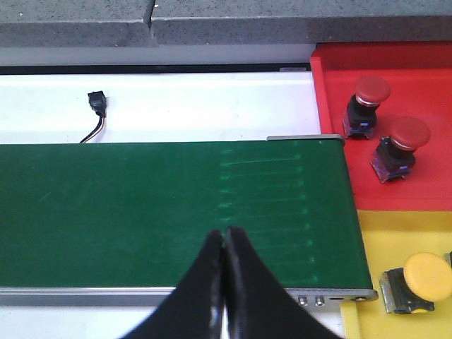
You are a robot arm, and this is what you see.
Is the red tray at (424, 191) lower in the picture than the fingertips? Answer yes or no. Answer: no
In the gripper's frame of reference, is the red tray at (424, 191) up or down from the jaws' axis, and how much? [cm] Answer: 9.7 cm down
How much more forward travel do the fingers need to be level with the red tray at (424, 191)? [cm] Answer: about 25.7 cm
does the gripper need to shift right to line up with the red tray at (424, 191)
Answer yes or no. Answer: yes
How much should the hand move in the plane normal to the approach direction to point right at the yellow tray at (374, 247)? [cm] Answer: 15.1 cm right / 13.9 cm down
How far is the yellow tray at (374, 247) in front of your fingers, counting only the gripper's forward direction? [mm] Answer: about 210 mm
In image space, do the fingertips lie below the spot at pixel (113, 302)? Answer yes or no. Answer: no
